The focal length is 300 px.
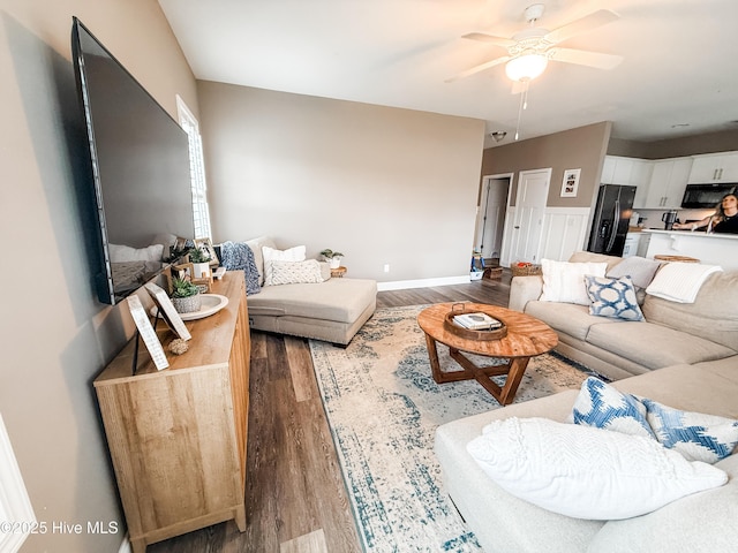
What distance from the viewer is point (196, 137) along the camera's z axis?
3174 mm

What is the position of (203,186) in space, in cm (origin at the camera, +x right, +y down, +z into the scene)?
(-186, -101, 333)

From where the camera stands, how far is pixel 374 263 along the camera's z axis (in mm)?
4484

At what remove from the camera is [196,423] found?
1.07m

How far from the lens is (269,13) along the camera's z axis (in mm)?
2104

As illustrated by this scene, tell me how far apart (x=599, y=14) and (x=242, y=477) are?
2889 mm

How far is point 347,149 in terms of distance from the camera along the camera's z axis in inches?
158

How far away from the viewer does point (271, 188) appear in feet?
12.4

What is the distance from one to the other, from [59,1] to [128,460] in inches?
59.4

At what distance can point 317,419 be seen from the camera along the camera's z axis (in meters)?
1.85

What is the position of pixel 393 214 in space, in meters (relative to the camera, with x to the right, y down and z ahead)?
(0.37, -0.93, 4.45)

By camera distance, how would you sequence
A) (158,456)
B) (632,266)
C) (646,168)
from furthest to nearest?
(646,168), (632,266), (158,456)

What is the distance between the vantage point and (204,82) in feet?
11.0

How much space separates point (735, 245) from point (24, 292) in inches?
245

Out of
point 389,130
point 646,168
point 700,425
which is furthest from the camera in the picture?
point 646,168

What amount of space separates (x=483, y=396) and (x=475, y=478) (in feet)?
4.14

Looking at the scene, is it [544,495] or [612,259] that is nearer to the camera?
[544,495]

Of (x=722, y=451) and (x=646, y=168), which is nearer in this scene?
(x=722, y=451)

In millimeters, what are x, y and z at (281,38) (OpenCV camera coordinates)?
(-714, -1953, 2434)

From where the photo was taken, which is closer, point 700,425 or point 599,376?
point 700,425

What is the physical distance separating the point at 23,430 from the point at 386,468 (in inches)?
54.0

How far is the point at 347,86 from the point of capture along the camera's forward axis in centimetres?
342

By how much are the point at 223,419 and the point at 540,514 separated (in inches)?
41.7
